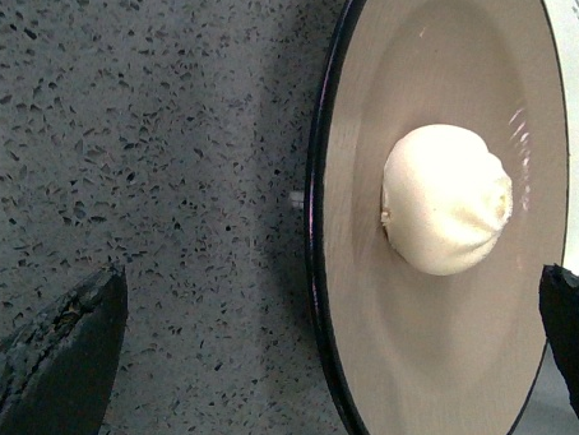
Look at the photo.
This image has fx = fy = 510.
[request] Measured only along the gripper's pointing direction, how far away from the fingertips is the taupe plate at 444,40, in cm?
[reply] ~14.2 cm
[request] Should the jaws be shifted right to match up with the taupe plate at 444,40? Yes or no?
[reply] yes
